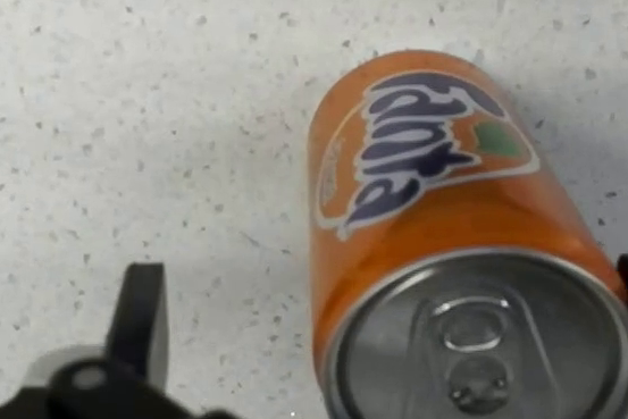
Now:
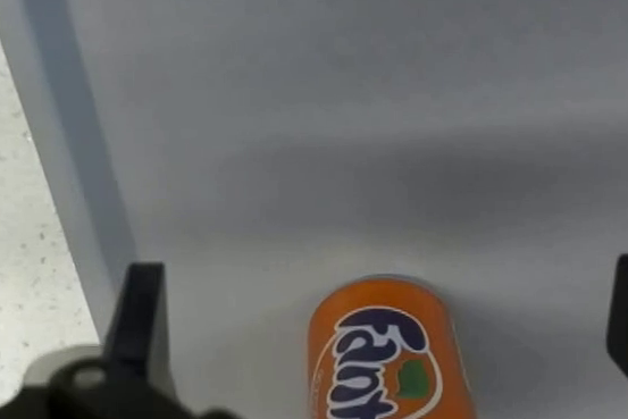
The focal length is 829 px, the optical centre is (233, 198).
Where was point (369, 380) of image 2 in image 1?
moved
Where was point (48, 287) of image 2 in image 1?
out of view
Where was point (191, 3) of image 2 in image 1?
out of view
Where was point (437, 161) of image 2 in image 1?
out of view
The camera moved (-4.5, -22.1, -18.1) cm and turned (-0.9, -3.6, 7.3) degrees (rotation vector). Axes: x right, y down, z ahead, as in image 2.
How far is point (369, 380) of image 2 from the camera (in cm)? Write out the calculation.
Same point in image 1: it moved, so can't triangulate
Depth ≈ 27.1 cm
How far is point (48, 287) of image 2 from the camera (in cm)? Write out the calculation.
Same point in image 1: out of view, so can't triangulate
Depth ≈ 33.8 cm
